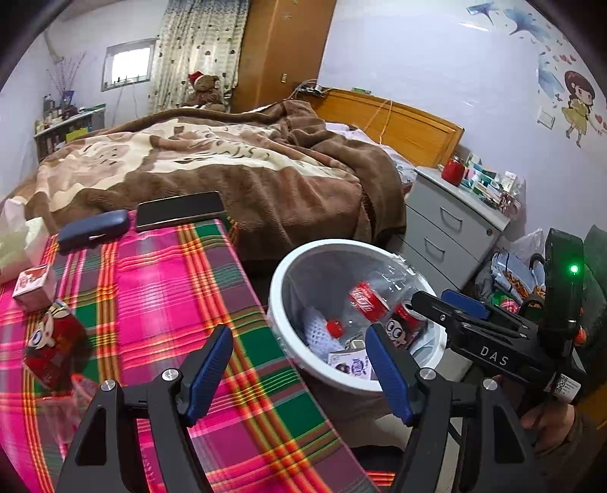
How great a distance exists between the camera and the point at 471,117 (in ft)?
2.52

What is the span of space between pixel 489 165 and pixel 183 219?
1.27 meters

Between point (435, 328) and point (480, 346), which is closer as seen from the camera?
point (480, 346)

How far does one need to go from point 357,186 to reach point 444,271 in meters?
0.45

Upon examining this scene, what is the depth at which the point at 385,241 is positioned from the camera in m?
0.94

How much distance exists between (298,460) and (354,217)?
2.319 ft

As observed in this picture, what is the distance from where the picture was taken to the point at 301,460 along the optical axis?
0.454 ft

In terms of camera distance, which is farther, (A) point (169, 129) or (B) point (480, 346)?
(A) point (169, 129)

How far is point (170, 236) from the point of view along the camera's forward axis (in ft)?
0.99

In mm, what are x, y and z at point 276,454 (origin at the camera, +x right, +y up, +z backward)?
(-19, -149, -140)

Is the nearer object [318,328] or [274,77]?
[318,328]

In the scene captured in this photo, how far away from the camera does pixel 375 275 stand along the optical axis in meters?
0.37

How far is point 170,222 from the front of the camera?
318 mm

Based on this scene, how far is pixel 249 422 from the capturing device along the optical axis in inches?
6.19

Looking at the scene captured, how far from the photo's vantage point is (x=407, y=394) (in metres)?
0.07

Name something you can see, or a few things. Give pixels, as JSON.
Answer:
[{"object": "red wrapper", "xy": [53, 341]}]

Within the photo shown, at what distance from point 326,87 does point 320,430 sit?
6.616ft

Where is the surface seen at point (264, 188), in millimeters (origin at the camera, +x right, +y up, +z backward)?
(-101, 213, -612)
